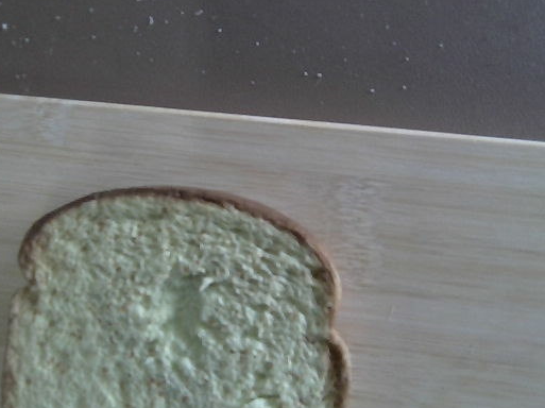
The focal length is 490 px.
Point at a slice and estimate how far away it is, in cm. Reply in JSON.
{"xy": [171, 318], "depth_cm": 15.9}
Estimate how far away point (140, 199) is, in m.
0.15
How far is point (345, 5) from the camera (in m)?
0.18
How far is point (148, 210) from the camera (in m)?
0.15
